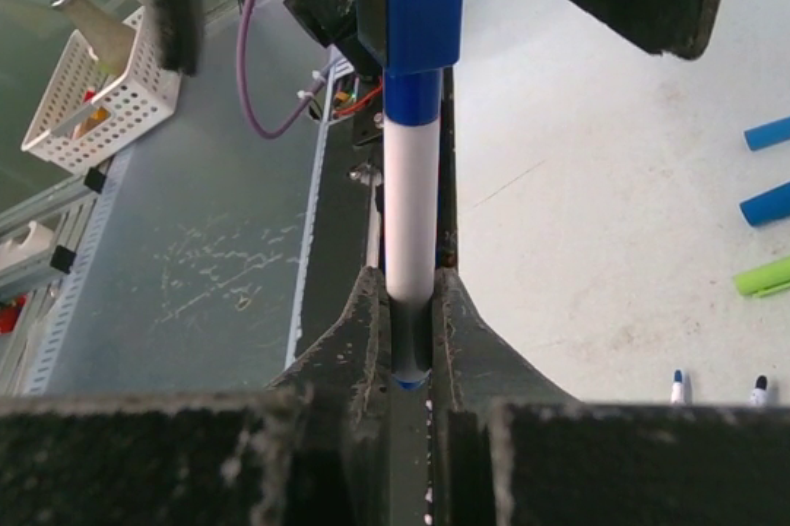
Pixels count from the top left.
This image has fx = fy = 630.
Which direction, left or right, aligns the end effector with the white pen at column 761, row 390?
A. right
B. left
A
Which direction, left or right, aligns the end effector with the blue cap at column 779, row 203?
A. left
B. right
B
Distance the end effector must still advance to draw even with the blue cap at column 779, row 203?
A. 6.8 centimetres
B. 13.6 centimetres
B
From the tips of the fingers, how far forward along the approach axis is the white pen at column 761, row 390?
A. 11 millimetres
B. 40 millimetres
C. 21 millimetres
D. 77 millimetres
B
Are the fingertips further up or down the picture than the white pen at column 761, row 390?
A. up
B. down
A
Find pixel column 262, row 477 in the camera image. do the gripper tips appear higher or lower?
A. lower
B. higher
B
